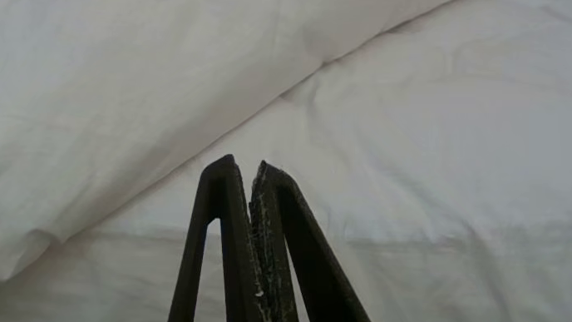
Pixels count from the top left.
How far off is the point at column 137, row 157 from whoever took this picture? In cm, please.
32.4 centimetres.
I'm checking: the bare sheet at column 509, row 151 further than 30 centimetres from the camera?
Yes.
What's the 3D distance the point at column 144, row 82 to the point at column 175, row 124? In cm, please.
3.2 centimetres.
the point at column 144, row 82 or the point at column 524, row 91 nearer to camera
The point at column 144, row 82.
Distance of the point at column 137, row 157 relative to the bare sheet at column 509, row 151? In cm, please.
25.7 centimetres.
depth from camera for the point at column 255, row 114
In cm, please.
40.1 centimetres.
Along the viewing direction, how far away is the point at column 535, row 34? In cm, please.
59.6 centimetres.
